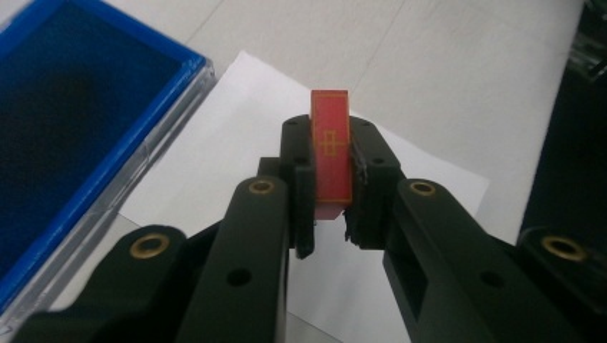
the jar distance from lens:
no jar in this image
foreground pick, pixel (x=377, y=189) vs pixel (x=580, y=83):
pixel (x=377, y=189)
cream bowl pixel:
not visible
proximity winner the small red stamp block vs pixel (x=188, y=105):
the small red stamp block
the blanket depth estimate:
blanket not visible
